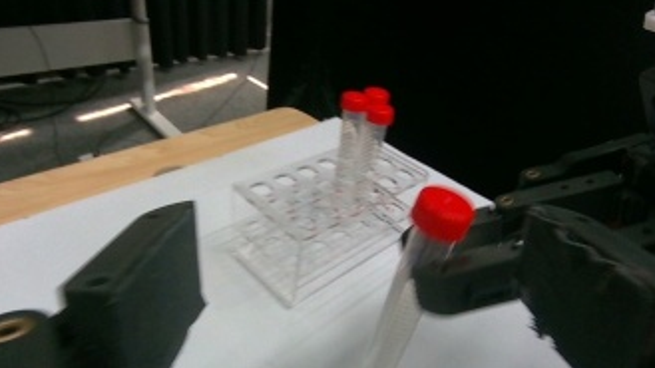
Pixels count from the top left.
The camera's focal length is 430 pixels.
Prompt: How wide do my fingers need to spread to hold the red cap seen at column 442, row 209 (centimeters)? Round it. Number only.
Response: 2

